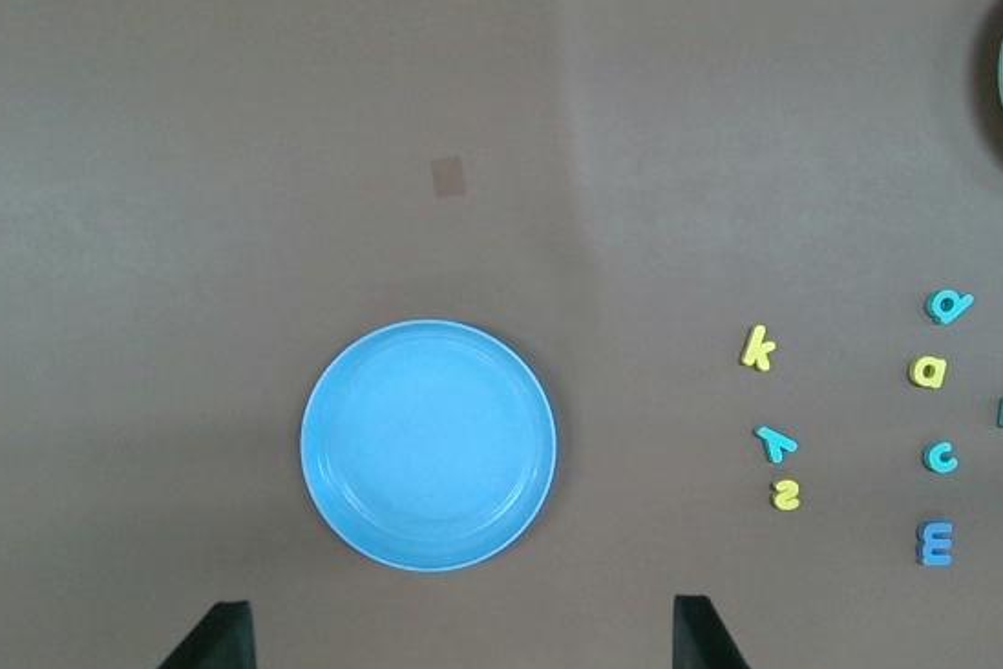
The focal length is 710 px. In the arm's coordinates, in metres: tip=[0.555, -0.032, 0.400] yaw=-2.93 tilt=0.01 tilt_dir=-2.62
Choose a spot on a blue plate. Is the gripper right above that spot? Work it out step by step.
Blue plate: at (430, 445)
Where the gripper would land: (494, 380)
Gap right in the image: about -0.053 m
Gap up in the image: about -0.051 m
Image right, in the arm's axes = (cos(yaw), sin(yaw)) = (cos(-2.93), sin(-2.93)) = (-0.978, -0.210)
Image up, in the arm's axes = (-sin(yaw), cos(yaw)) = (0.210, -0.978)
Move = gap right * image right + gap up * image up = -0.053 * (-0.978, -0.210) + (-0.051) * (0.210, -0.978) = (0.041, 0.061) m
Target = tip + move = (0.555, -0.032) + (0.041, 0.061) = (0.596, 0.029) m
Distance to move = sqrt(0.041^2 + 0.061^2) = 0.073 m
Lined up (within 0.02 m)? 0.073 >= 0.02, so no
